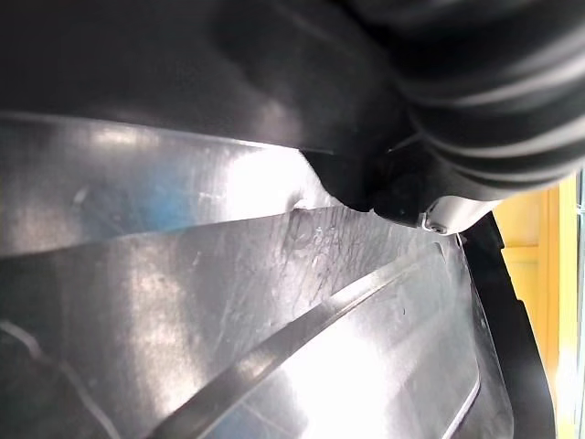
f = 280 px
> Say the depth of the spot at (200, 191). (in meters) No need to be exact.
0.08 m
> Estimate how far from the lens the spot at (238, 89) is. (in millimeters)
78 mm
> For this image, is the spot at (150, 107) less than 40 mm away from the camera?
no
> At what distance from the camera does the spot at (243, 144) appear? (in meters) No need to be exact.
0.10 m
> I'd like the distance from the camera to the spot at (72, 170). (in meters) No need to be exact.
0.07 m
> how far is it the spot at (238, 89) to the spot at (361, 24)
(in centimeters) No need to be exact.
4 cm
